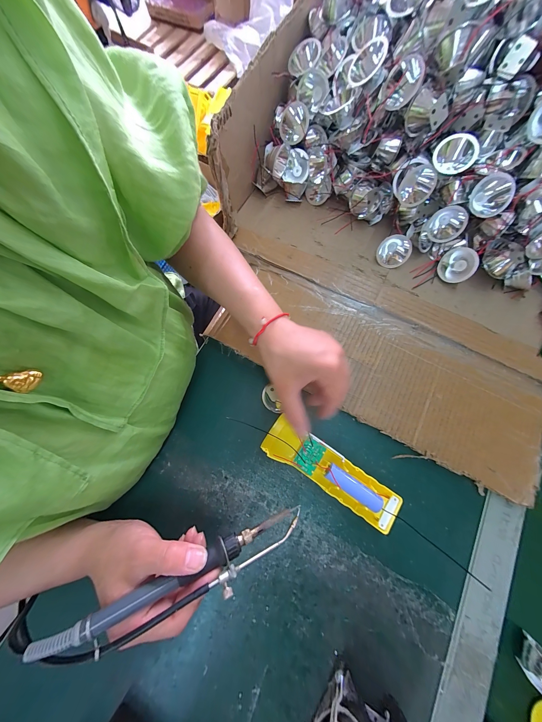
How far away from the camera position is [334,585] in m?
0.26

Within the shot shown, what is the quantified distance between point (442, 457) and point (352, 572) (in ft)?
0.55

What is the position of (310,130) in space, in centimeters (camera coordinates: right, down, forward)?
(5.7, -32.9, 34.0)

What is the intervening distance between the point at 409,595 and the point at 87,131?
0.47 metres

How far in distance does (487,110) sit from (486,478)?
447 millimetres

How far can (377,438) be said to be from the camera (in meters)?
0.30

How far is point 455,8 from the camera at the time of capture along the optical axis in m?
0.24

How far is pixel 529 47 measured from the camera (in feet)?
0.86

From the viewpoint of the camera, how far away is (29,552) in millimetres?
213

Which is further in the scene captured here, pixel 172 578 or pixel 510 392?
pixel 510 392

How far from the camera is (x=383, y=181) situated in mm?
356

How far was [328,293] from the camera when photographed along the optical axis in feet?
1.15

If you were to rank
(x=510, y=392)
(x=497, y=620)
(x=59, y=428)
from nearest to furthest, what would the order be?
1. (x=59, y=428)
2. (x=497, y=620)
3. (x=510, y=392)

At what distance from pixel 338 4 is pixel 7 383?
22.21 inches

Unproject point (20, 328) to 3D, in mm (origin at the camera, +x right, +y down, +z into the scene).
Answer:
(-151, -19, 144)

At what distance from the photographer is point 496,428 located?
30.2 cm

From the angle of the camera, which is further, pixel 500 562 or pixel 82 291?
pixel 500 562

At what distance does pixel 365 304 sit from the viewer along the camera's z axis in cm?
34.4

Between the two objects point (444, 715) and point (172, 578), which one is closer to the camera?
point (172, 578)

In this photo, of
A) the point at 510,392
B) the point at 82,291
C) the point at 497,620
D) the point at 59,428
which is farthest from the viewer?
the point at 510,392

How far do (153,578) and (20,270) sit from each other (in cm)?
23.8

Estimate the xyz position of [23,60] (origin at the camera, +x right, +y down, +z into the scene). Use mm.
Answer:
(-109, -133, 105)

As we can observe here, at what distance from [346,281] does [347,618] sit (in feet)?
1.32
